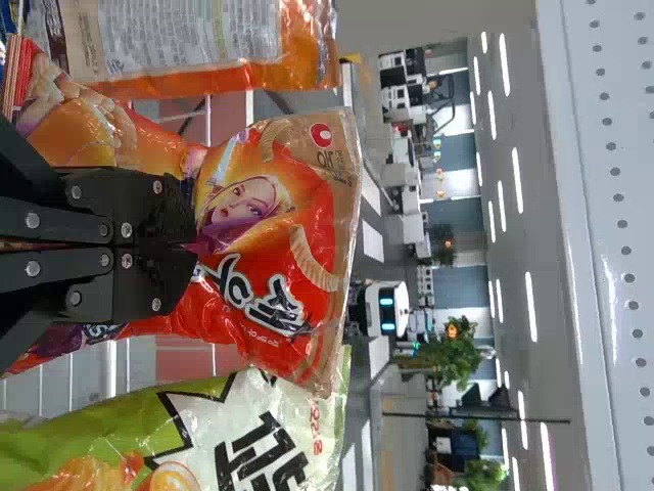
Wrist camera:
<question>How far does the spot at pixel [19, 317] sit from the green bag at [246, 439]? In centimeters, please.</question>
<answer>roughly 17.0 centimeters</answer>
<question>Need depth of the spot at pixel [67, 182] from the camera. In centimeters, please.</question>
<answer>It's about 10.8 centimeters away.</answer>
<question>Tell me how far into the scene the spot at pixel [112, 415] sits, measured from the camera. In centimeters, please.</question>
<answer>Estimated at 21.0 centimeters.</answer>
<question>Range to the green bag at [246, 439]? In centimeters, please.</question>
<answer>I'd estimate 23.5 centimeters.</answer>
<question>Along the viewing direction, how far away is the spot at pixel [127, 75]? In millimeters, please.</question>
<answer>Estimated at 259 millimeters.</answer>
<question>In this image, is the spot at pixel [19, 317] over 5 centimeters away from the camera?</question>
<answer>yes</answer>
